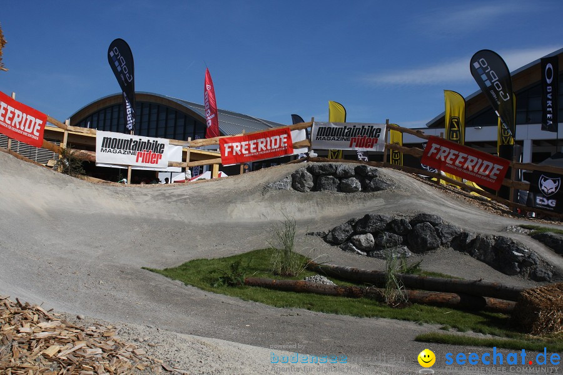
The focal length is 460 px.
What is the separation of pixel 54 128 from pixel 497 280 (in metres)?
19.2

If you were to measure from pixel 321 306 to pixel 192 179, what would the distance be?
47.7 feet

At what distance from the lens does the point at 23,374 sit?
3.94 metres

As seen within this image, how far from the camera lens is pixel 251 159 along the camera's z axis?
2027 centimetres

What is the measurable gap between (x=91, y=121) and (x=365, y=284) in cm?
5446

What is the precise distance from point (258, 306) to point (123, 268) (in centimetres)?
354

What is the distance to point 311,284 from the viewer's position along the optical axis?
10.4 metres

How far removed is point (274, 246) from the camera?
13.6 meters

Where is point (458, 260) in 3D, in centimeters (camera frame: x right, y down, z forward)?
(492, 204, 1288)

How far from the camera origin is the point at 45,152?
2502 cm

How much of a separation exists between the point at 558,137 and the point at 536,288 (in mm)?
29748

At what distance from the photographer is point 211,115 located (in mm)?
30797

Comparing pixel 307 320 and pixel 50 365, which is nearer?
pixel 50 365

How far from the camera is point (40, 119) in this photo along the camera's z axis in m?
17.2

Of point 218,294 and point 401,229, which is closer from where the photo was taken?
point 218,294

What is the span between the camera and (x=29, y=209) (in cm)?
1378

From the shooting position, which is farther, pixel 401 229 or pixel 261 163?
pixel 261 163

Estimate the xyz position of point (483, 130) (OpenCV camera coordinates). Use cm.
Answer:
(1530, -428, 3506)

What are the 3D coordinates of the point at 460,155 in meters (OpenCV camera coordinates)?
(6.89, -1.21, 17.83)

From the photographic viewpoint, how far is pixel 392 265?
386 inches

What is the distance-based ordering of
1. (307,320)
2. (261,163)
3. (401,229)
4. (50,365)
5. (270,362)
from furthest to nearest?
(261,163)
(401,229)
(307,320)
(270,362)
(50,365)

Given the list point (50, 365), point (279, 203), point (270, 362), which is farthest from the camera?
point (279, 203)

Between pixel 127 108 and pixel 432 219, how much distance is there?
1604cm
